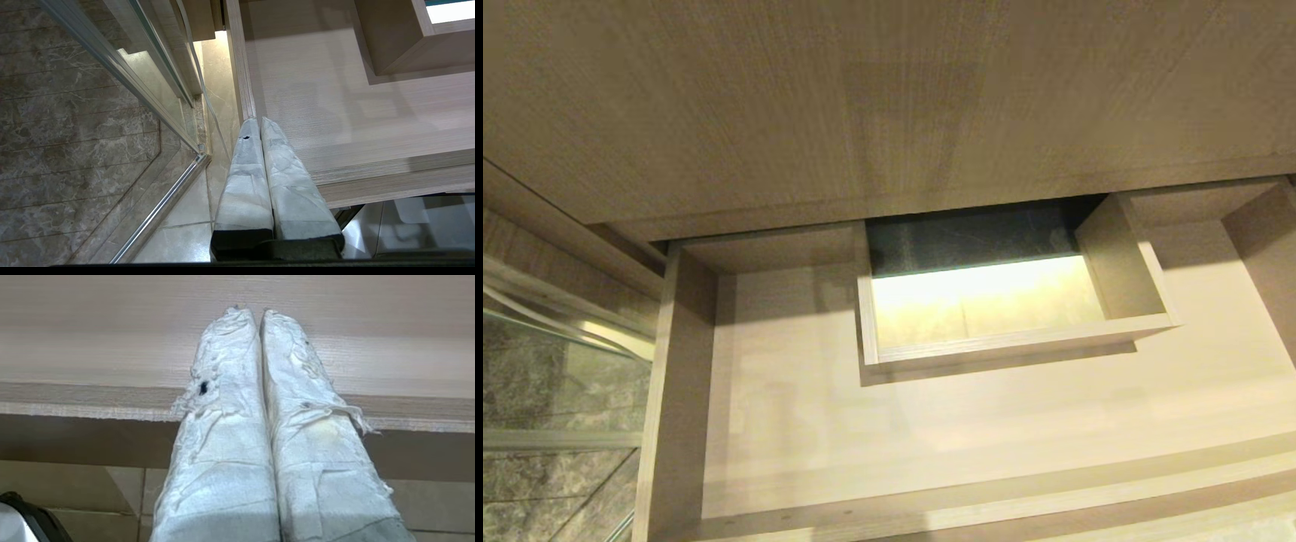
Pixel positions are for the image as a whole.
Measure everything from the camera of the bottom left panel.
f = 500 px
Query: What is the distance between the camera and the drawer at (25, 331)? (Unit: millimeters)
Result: Around 457 millimetres
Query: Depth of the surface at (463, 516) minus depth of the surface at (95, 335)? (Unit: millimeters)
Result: Around 197 millimetres
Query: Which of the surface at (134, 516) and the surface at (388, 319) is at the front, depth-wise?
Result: The surface at (388, 319)
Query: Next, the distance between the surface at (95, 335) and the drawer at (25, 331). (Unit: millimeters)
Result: Around 66 millimetres
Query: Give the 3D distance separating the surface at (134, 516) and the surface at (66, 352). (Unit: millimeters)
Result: Around 284 millimetres
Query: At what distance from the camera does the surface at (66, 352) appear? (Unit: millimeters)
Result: Around 453 millimetres
